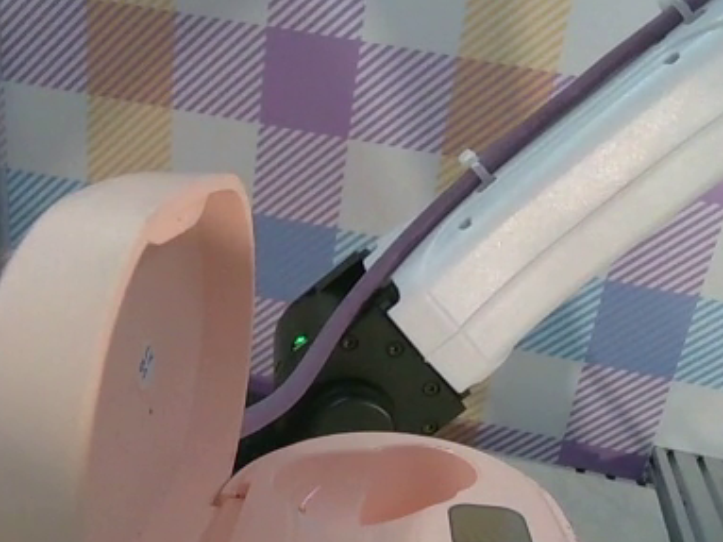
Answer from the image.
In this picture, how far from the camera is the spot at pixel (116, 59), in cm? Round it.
73
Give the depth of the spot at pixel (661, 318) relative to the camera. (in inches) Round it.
27
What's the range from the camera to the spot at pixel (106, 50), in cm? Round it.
73
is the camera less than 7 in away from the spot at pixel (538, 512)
yes
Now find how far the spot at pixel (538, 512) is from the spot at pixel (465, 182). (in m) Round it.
0.23
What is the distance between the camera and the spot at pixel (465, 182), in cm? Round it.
29
